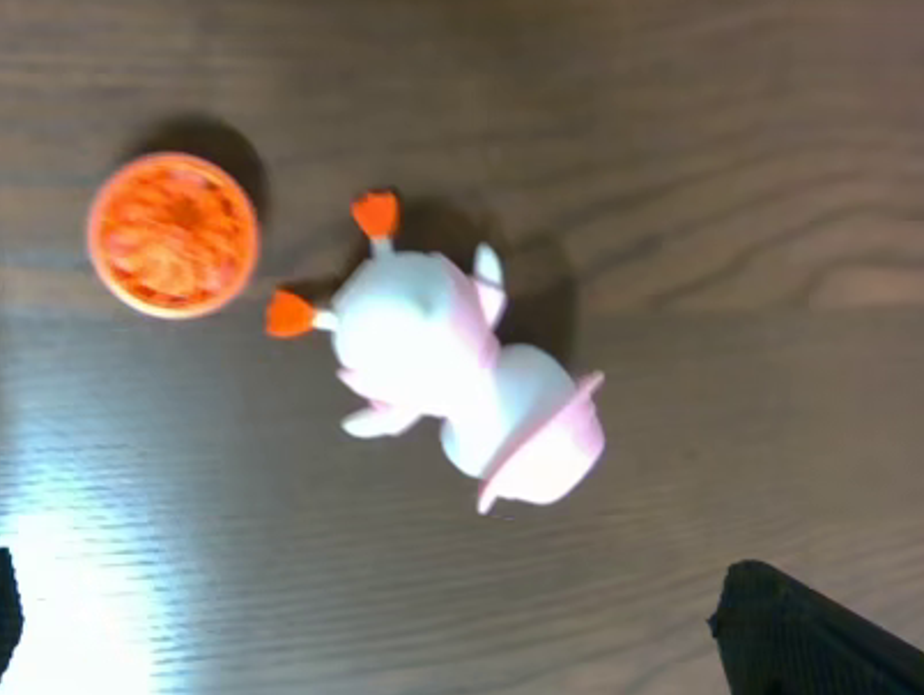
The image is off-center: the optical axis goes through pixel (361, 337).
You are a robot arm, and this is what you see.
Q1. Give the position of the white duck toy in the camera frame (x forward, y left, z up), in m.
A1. (0.236, -0.015, 0.006)

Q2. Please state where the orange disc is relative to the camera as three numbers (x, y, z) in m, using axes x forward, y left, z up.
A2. (0.234, 0.060, 0.035)

